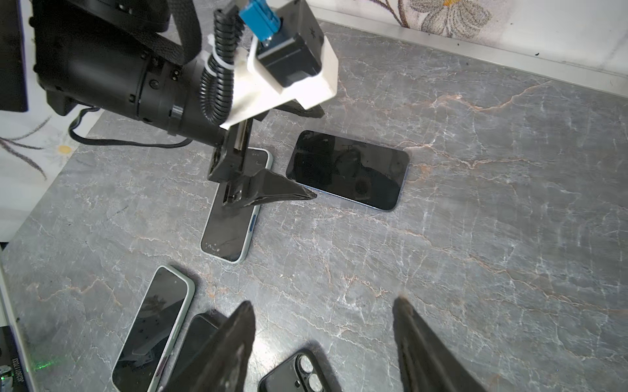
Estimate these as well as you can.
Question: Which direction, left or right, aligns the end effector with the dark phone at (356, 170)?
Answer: Right

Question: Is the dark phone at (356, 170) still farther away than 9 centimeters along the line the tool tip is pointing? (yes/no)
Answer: Yes

